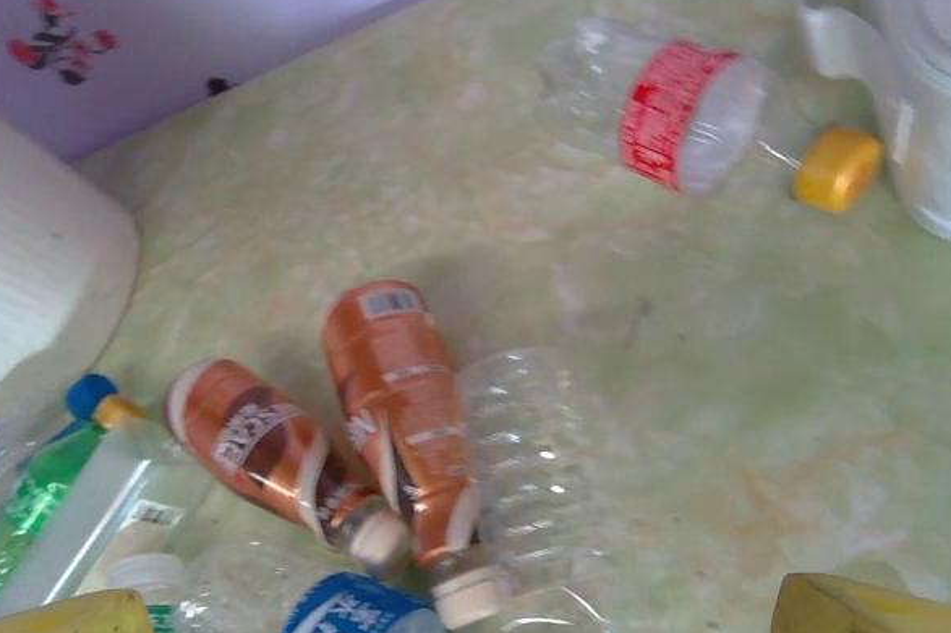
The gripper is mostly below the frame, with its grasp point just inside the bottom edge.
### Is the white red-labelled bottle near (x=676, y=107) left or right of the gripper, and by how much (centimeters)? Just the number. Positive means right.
+9.4

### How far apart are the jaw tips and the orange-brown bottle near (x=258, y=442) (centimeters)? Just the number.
24.4

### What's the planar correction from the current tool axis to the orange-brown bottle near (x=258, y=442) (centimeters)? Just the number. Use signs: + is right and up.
(-9.8, -9.5)

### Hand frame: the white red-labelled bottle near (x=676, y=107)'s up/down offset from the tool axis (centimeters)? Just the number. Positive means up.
+6.1

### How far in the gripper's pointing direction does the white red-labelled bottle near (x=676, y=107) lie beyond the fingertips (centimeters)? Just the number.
21.5

